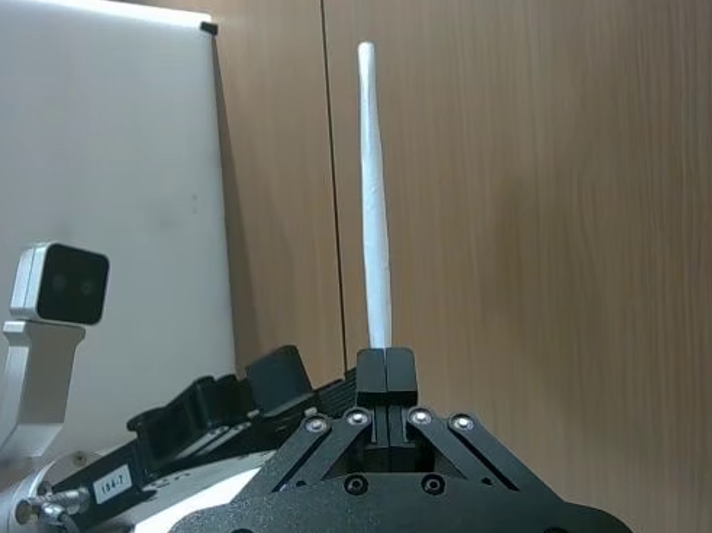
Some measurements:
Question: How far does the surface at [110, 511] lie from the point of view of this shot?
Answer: around 0.239 meters

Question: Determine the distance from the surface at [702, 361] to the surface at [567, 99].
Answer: around 0.193 meters

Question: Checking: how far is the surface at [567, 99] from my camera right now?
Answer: around 0.399 meters

